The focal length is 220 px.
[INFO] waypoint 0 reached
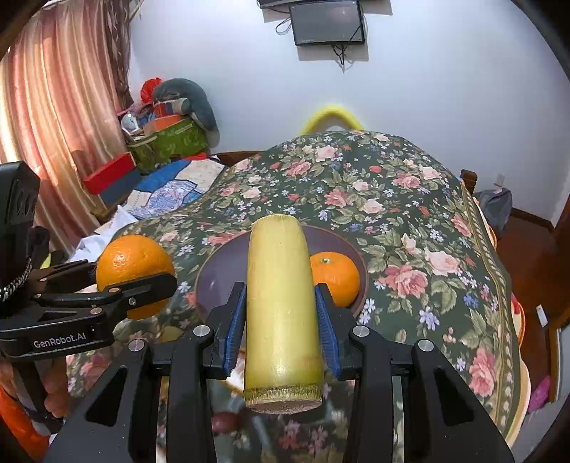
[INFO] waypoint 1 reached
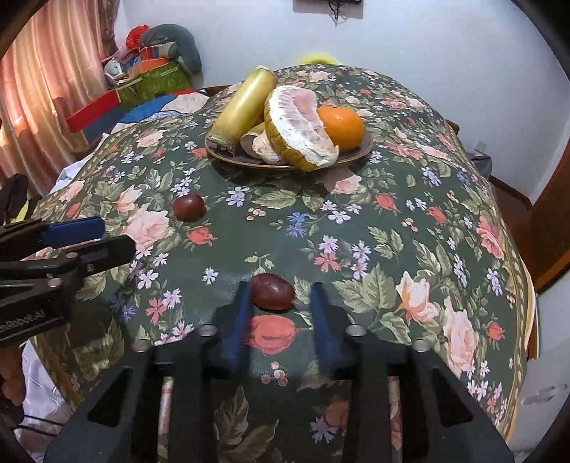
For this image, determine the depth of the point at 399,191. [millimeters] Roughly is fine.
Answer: The depth of the point at 399,191 is 176mm.
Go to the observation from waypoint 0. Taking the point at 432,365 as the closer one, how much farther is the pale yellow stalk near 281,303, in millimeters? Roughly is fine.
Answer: Subtracting the depth of the point at 432,365 from that of the pale yellow stalk near 281,303 gives 42mm.
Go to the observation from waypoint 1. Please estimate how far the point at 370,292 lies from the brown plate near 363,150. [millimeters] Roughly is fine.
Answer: The direct distance between the point at 370,292 and the brown plate near 363,150 works out to 147mm.
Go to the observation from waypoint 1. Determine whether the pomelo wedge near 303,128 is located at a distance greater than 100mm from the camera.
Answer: yes
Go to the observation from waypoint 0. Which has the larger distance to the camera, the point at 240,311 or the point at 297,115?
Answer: Of the point at 240,311 and the point at 297,115, the one farther from the camera is the point at 297,115.
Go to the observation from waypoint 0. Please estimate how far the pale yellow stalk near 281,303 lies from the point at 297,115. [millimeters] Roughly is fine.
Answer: The distance separating the pale yellow stalk near 281,303 and the point at 297,115 is roughly 1407mm.
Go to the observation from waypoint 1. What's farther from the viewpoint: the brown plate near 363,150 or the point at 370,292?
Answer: Comparing how far the brown plate near 363,150 and the point at 370,292 are from the camera, the farther is the brown plate near 363,150.
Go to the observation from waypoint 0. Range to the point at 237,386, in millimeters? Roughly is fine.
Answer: Along the camera's viewing axis, the point at 237,386 is 150mm out.
